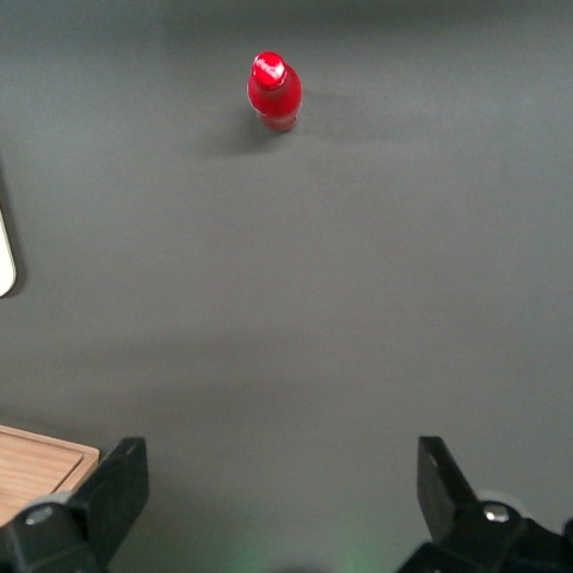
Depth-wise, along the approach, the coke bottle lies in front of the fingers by 26 cm.
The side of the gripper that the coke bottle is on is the left.
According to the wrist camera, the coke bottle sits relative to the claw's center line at 19 cm up.
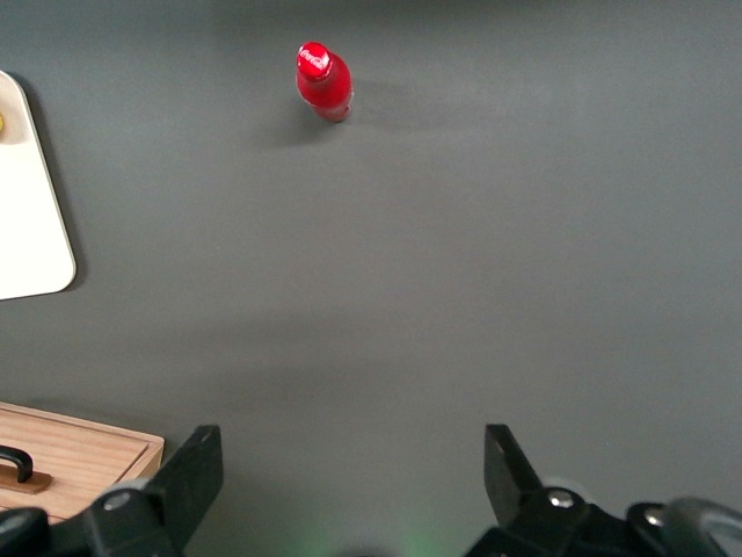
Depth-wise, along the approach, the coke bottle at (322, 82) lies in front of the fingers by 25 cm.
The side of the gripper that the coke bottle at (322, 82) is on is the left.
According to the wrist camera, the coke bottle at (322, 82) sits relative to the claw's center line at 19 cm up.
